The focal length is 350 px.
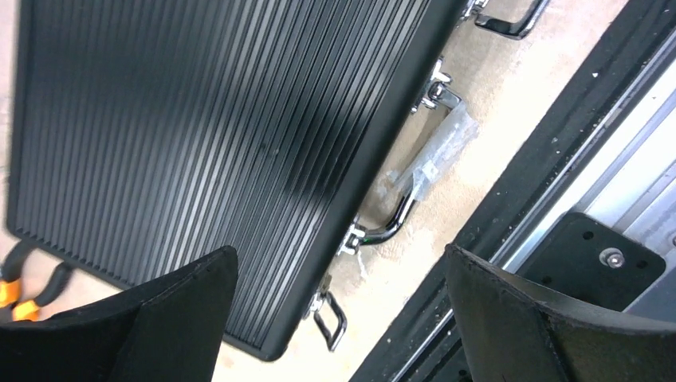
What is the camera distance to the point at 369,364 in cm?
30.1

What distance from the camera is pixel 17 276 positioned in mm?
322

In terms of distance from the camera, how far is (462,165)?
9.10 inches

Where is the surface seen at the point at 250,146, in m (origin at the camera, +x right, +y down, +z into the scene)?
(-0.051, -0.027, 0.187)

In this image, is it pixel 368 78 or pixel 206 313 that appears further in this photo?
pixel 368 78

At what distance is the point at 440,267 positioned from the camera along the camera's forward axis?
25.9cm

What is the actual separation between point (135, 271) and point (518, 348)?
22.4 centimetres

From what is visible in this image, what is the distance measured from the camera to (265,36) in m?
0.171

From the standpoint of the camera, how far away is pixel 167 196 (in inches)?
7.99

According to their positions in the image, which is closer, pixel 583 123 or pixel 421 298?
pixel 583 123

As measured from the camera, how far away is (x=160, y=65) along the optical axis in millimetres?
182

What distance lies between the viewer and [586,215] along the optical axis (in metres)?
0.225

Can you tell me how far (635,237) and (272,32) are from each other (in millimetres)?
256

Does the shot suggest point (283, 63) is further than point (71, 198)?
No

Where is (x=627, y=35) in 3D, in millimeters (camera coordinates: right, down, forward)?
(163, -92, 196)

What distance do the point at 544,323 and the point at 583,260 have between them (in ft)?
0.639

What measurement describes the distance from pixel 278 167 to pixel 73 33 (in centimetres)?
13.4

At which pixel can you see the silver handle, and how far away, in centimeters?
(395,220), 24.2 centimeters
